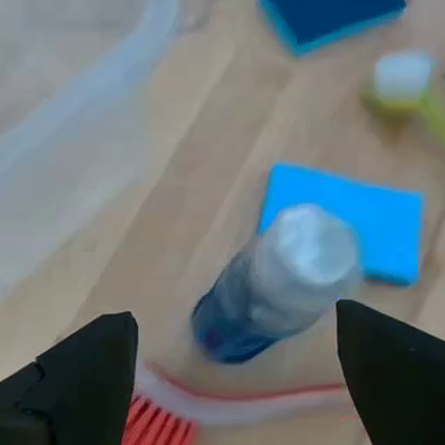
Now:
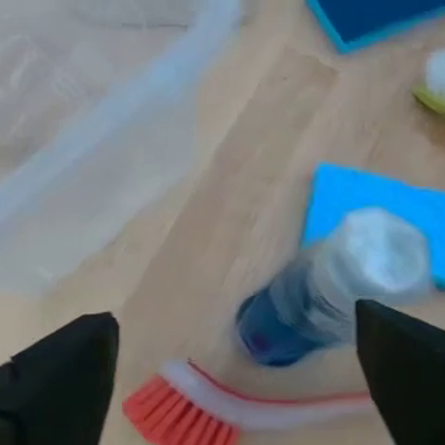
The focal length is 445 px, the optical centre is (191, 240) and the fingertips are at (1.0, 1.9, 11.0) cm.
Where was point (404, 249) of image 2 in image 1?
[335, 244]
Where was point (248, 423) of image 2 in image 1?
[206, 420]
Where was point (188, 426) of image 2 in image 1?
[146, 424]
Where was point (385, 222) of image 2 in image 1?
[318, 218]
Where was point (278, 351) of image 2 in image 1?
[231, 348]
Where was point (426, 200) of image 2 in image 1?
[375, 197]
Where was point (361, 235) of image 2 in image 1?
[294, 231]
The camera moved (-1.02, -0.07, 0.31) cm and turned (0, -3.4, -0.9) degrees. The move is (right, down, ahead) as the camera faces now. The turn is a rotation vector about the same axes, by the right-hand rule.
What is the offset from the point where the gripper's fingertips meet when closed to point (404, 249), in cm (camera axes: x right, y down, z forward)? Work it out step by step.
Match in image 1: (335, 244)
Lens distortion: small
Without the rotation = (335, 244) rotated by (0, 3.4, 0.9) degrees = (365, 247)
Shift in x = 365 - 404 = -39 px
Pixels from centre = 365 - 191 = 174 px
Depth = (focal length * move right - pixels from centre * move ahead) / shift = (445 * (-1.02) - 174 * 0.31) / (-39) = (-453.9 - 53.94) / (-39) = -507.84 / (-39) = 13.0 cm
Right of the camera = (x - centre x) * depth / focal length = (404 - 191) * 13.0 / 445 = 6.2 cm
Down from the camera = (y - centre y) * depth / focal length = (249 - 240) * 13.0 / 445 = 0.3 cm
From the fingertips = (right, down, depth) - fingertips = (6.2, 0.3, 13.0) - (1.0, 1.9, 11.0) = (5.2, -1.6, 2.0) cm
Between the fingers? no
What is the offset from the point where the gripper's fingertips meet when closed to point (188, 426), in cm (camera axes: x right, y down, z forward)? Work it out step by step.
Match in image 1: (146, 424)
Lens distortion: small
Without the rotation = (146, 424) rotated by (0, 3.4, 0.9) degrees = (170, 423)
Shift in x = 170 - 188 = -18 px
Pixels from centre = 170 - 191 = -21 px
Depth = (focal length * move right - pixels from centre * move ahead) / shift = (445 * (-1.02) - (-21) * 0.31) / (-18) = (-453.9 - (-6.51)) / (-18) = -447.39 / (-18) = 24.9 cm
Right of the camera = (x - centre x) * depth / focal length = (188 - 191) * 24.9 / 445 = -0.2 cm
Down from the camera = (y - centre y) * depth / focal length = (426 - 240) * 24.9 / 445 = 10.4 cm
From the fingertips = (right, down, depth) - fingertips = (-0.2, 10.4, 24.9) - (1.0, 1.9, 11.0) = (-1.2, 8.5, 13.9) cm
Between the fingers? no
